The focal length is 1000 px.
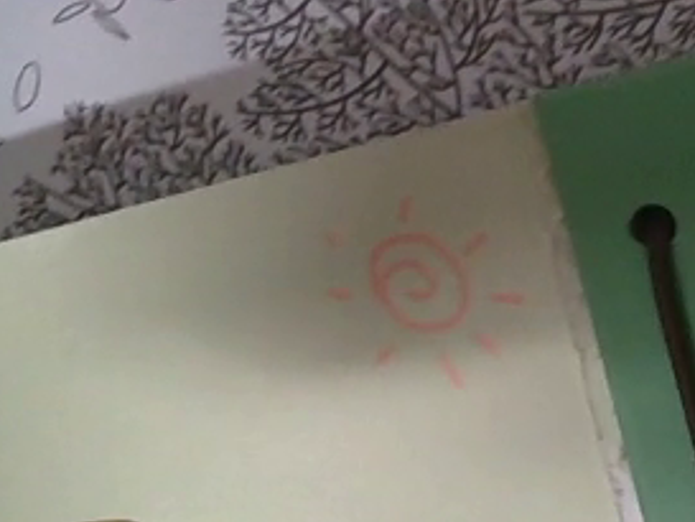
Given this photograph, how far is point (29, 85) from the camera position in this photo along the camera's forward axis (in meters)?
0.148

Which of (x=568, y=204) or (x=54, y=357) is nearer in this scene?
(x=568, y=204)

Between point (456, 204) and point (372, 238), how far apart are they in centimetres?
1.1

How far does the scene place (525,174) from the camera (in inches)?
4.06

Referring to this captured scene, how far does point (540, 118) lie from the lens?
0.333ft

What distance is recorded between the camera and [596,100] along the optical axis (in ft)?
0.323

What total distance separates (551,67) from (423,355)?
0.036 meters

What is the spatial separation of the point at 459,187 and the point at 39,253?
0.062m

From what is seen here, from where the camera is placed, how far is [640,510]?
4.14 inches

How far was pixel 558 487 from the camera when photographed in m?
0.109

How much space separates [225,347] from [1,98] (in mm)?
56

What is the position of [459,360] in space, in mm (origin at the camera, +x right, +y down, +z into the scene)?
(13, 11, 110)

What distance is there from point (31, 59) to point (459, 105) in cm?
6.5

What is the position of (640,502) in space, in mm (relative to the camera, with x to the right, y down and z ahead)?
(31, 26, 105)

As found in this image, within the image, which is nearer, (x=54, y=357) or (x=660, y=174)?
(x=660, y=174)

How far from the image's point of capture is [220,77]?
0.133 meters

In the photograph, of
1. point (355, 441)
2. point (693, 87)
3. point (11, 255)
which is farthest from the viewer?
point (11, 255)

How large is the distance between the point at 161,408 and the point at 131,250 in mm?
20

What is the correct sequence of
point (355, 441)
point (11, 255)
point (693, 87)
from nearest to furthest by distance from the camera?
point (693, 87) → point (355, 441) → point (11, 255)

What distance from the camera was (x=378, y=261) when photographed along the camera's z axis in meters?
0.112

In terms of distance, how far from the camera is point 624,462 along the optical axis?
0.105 metres

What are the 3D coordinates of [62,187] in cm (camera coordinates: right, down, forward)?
(-4.0, -1.1, 14.9)

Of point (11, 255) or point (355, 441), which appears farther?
point (11, 255)
